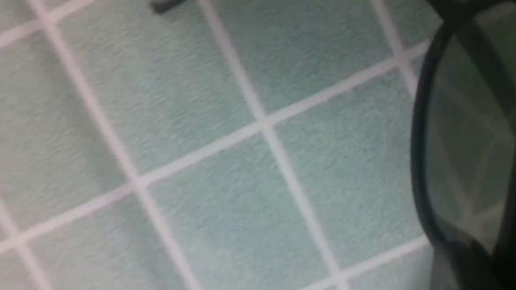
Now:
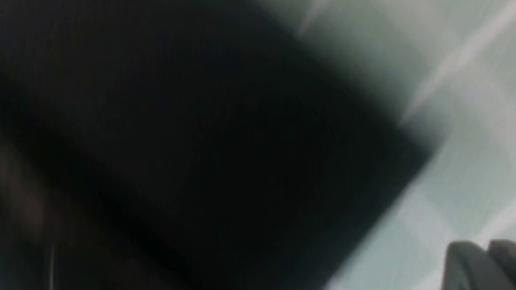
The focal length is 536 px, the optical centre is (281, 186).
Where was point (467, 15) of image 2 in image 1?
out of view
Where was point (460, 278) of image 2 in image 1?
on the gripper
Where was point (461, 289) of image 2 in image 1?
on the gripper
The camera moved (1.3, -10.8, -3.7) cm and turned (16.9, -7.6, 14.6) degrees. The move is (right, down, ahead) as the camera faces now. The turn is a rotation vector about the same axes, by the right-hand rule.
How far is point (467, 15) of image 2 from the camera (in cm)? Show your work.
Match in image 1: out of view, so can't triangulate
Estimated depth ≈ 19.8 cm
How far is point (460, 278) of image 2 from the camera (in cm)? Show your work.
Match in image 1: it moves with the camera, so can't triangulate
Estimated depth ≈ 9.9 cm
